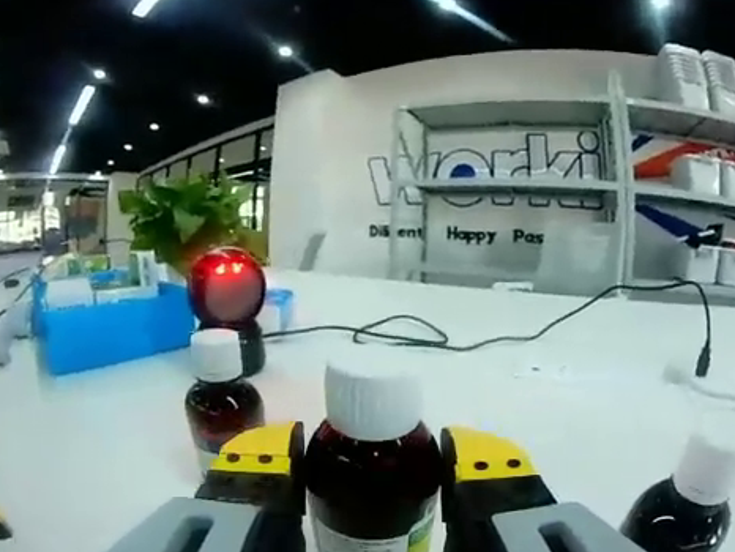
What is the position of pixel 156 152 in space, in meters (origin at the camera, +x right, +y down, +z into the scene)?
(-3.863, -2.202, 4.905)

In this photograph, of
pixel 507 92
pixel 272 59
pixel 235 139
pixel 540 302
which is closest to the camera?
pixel 540 302

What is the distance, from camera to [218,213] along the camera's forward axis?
659 millimetres

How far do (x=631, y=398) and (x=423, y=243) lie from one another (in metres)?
2.388

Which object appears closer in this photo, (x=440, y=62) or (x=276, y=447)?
(x=276, y=447)

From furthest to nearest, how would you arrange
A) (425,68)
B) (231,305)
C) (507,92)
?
1. (425,68)
2. (507,92)
3. (231,305)

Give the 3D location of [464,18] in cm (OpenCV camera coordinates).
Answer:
(79.6, -219.2, 212.9)

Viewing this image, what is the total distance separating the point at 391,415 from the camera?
0.086 meters

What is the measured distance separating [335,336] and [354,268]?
2.482 meters

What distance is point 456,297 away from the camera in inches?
31.22

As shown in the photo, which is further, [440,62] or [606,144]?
[440,62]

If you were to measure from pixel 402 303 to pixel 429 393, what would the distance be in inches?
16.36

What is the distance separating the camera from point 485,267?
2.417 metres

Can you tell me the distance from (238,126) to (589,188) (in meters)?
4.271

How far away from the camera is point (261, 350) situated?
0.355 m

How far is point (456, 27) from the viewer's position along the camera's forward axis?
2.282 metres

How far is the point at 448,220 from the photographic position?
2524 millimetres

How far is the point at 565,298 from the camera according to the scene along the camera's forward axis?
759mm

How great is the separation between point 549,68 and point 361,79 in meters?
1.730

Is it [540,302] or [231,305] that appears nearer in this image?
[231,305]

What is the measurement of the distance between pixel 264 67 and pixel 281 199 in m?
1.649

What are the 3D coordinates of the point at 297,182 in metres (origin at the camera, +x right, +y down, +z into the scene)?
(-0.653, -0.861, 2.960)

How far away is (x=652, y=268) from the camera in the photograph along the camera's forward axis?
1706mm
